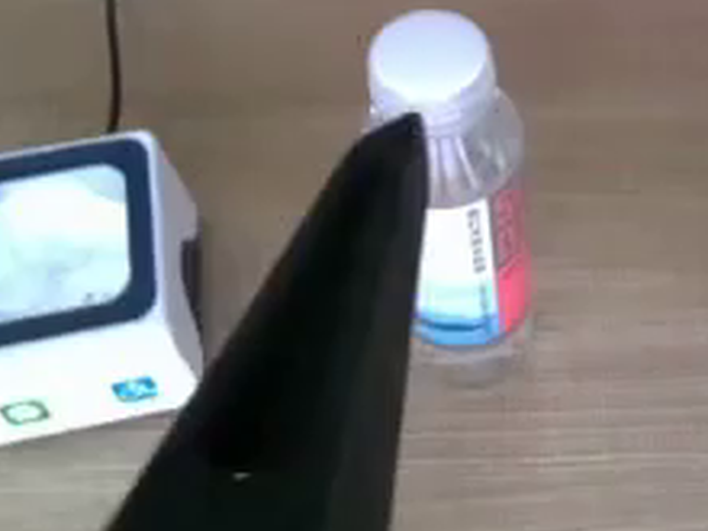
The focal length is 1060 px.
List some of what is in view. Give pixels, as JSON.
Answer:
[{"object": "water bottle", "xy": [452, 204]}]

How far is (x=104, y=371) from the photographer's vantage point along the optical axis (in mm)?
457

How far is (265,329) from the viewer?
3.82 inches

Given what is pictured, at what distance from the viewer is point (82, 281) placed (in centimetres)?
45.7

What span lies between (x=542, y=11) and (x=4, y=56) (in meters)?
0.292

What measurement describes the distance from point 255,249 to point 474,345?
0.464 ft

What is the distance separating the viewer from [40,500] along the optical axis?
48.0 centimetres

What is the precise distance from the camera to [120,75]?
0.593 metres

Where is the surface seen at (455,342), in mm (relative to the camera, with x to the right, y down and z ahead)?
(41, 31, 431)

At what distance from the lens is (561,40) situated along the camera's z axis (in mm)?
561

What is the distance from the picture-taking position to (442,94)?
31.4 centimetres

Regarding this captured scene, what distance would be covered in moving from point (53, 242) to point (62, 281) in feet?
0.060

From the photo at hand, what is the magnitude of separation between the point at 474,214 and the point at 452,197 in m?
0.013

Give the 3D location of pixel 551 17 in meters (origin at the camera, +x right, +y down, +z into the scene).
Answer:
(0.108, -0.139, 0.569)

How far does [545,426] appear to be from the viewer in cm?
46.2
